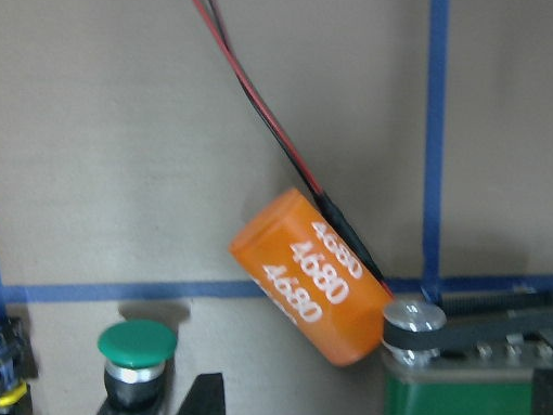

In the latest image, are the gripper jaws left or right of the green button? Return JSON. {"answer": "right"}
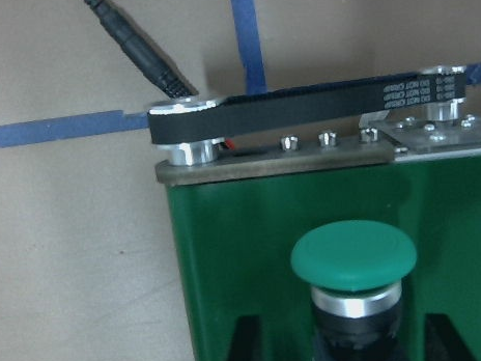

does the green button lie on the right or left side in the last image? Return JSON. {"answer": "right"}
